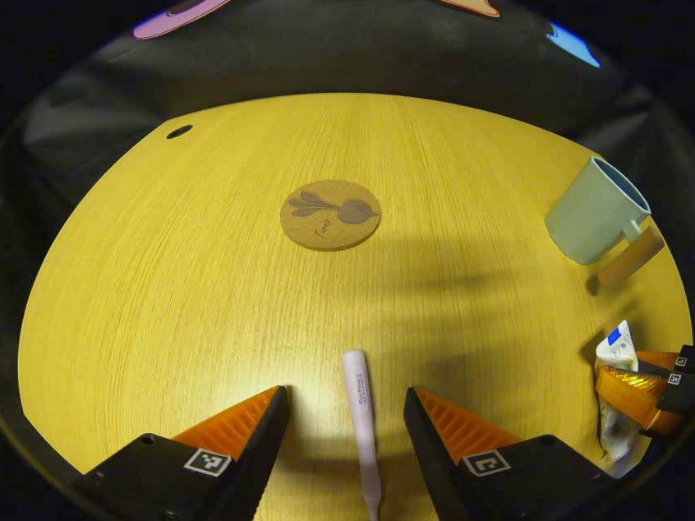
Input: Say which is more distant from the camera: the pale pink toothbrush or the round cork coaster.
[1] the round cork coaster
[2] the pale pink toothbrush
Output: 1
Input: What's the round cork coaster's width?
[1] 7.1 inches
[2] 3.4 inches
Output: 2
Input: Need depth of the wooden desktop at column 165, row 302 from the camera.
[1] 15.5 inches
[2] 10.5 inches
[3] 7.1 inches
Output: 3
